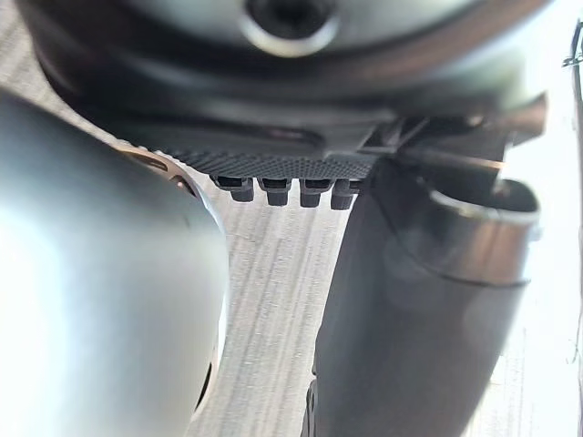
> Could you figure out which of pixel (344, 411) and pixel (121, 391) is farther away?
pixel (121, 391)
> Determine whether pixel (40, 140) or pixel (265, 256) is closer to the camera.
pixel (40, 140)
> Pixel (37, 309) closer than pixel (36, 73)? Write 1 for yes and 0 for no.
1
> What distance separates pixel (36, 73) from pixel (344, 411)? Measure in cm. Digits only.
74.1
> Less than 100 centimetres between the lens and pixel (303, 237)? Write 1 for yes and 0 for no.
1
